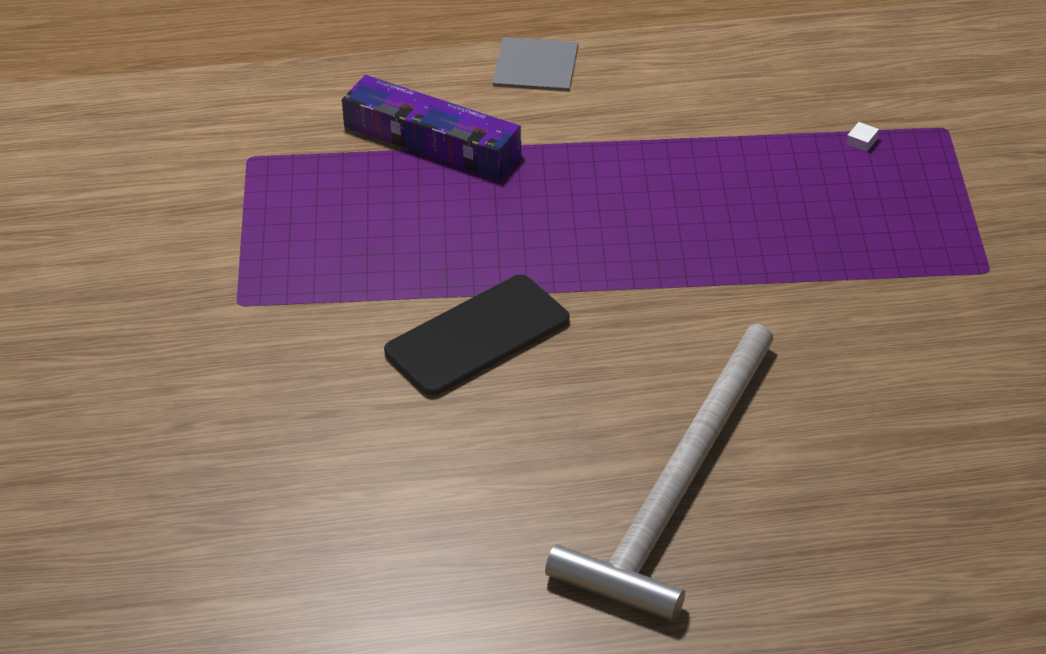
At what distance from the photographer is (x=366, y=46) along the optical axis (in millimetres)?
3593

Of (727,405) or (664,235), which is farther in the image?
(664,235)

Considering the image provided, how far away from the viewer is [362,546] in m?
1.785

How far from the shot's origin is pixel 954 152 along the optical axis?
7.005 feet

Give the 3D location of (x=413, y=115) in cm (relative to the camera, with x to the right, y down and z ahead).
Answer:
(-10.6, -20.6, 213.1)

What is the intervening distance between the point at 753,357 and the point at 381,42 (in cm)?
181.8

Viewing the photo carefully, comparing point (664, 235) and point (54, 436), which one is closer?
point (54, 436)

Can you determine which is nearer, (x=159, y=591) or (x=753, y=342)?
(x=159, y=591)

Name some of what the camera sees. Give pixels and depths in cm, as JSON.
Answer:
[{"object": "hammer", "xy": [664, 498], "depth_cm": 178.5}, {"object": "tile", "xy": [535, 64], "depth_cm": 224.2}]

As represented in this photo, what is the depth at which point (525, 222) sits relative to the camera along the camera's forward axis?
2070 mm

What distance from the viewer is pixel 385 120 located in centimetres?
214.2

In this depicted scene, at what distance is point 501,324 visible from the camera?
195.8cm

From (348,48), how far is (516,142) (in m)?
1.517

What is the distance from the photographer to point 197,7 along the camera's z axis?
3678mm

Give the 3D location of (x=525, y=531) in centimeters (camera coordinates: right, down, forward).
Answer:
(0.2, 16.8, 179.4)

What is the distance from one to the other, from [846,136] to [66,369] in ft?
2.582

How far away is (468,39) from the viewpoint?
11.815 feet

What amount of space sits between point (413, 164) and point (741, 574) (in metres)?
0.591
